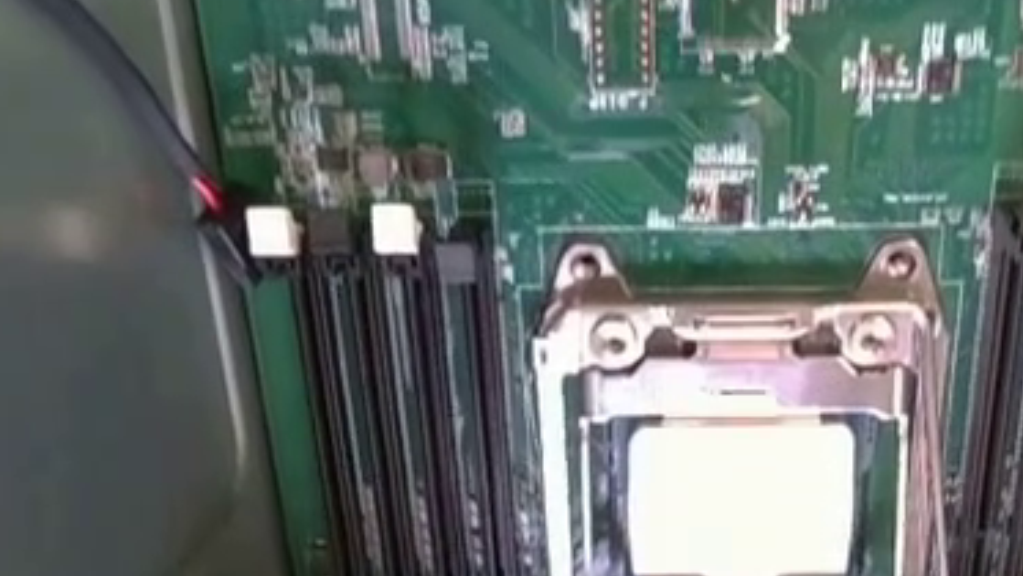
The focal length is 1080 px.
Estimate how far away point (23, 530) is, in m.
0.14
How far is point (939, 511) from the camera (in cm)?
21.1
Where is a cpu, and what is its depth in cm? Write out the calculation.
Position in the image: (739, 503)
Endpoints: (626, 504), (854, 504)
Size in pixels = 854 - 626 = 228 px
True size: about 4.3 cm
Depth = focal length * true size / size in pixels = 1080 * 4.3 / 228 = 20.4 cm
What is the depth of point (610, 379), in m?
0.20
